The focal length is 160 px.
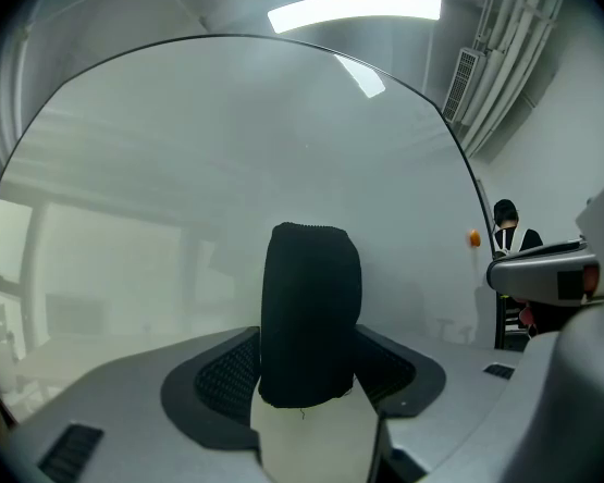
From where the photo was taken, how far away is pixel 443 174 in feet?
0.73

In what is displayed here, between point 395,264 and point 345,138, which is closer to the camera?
point 395,264

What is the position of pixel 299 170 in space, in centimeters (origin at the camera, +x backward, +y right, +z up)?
(-15.0, -0.3, 6.8)

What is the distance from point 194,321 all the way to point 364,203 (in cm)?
18.2

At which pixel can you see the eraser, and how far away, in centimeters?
[308, 325], 7.9 centimeters

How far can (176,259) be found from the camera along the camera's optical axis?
0.363 ft

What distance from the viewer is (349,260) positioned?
0.319 ft

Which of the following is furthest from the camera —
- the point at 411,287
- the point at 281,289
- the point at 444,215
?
the point at 444,215

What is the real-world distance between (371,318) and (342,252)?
7.9 centimetres

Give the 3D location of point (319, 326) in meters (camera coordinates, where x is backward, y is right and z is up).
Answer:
(-0.081, 0.009, -0.046)

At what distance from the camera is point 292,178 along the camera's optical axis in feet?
0.48

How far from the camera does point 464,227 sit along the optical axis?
0.20 metres

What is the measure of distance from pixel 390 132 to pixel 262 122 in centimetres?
18.9

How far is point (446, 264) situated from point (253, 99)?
0.32 m

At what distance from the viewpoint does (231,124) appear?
0.15 meters

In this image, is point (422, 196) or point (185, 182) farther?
point (422, 196)

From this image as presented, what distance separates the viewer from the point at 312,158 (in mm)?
157

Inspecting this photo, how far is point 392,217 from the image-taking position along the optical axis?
16.2 centimetres
